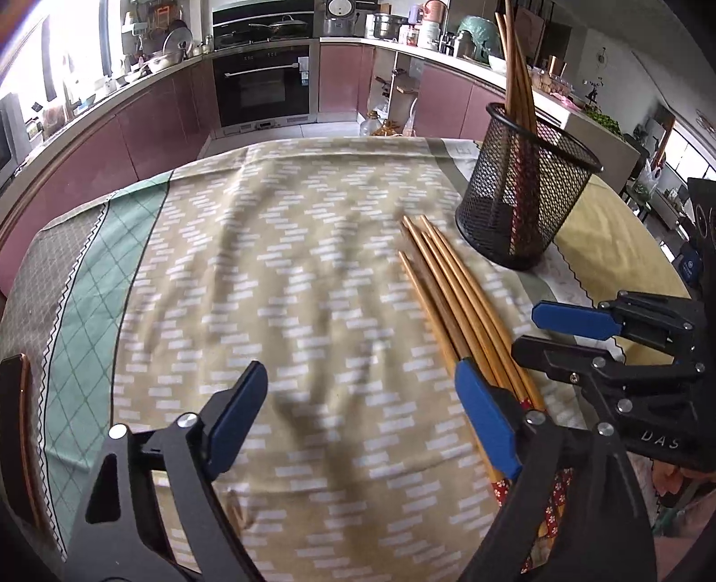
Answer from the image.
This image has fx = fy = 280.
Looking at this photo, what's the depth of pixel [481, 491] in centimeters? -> 9.6
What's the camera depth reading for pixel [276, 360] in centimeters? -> 13.0
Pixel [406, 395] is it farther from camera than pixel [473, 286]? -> No
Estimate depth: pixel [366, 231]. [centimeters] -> 18.9
